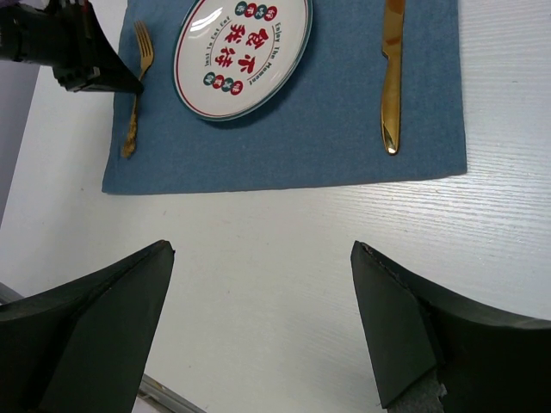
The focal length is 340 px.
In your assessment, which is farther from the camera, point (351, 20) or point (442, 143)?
point (351, 20)

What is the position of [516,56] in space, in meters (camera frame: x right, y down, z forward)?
(0.195, -0.126, 0.270)

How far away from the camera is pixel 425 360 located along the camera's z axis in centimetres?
7.8

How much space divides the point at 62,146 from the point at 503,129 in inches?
25.68

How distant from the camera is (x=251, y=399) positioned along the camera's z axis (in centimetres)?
34.5

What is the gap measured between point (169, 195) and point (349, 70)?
0.268 meters

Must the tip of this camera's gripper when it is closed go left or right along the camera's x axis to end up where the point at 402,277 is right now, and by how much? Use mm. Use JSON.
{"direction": "right", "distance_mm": 44}

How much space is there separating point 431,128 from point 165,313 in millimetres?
362

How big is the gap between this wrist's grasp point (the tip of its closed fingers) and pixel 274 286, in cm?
21.0

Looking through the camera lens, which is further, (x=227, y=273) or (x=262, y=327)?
(x=227, y=273)

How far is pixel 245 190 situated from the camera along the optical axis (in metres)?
0.384

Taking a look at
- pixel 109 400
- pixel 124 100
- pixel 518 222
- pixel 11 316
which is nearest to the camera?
pixel 11 316

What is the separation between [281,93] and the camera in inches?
14.74

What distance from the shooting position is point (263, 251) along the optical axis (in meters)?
0.362

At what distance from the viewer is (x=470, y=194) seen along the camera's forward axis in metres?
0.273

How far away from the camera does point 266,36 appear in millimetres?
393

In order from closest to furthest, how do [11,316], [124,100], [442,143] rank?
[11,316]
[442,143]
[124,100]

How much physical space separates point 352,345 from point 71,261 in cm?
46.1

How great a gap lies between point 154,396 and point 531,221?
43.6cm

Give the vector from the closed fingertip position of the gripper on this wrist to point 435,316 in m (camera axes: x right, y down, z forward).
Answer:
(0.042, 0.007, -0.075)

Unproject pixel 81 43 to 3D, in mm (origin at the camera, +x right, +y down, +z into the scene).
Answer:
(-228, -198, 391)

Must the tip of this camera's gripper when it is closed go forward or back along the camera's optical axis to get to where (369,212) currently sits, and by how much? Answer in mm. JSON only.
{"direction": "forward", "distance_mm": 162}

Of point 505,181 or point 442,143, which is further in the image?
point 442,143

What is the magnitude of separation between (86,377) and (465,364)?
0.280ft

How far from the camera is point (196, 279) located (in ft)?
1.320

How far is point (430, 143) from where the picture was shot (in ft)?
0.956

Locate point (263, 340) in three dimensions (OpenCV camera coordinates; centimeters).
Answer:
(-1.3, 13.3, 34.8)
